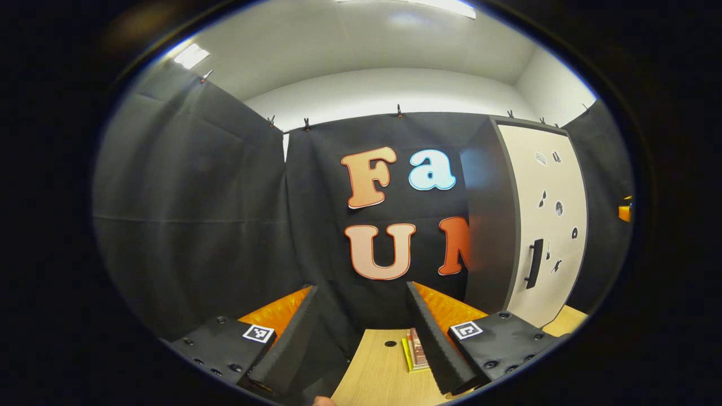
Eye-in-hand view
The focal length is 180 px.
Input: Please report the distance between the lens and the spot at pixel (255, 88). Report lengths in meters. No need to be exact. Leave out the unit.
Output: 1.72
Input: what's the real distance the spot at pixel (265, 285) to the spot at pixel (255, 88)
Report lengths in meters. No need to be exact. Leave out the unit.
Output: 2.74
Input: Which is closest to the camera between the spot at pixel (290, 198) and the spot at pixel (496, 118)?
Output: spot at pixel (496, 118)
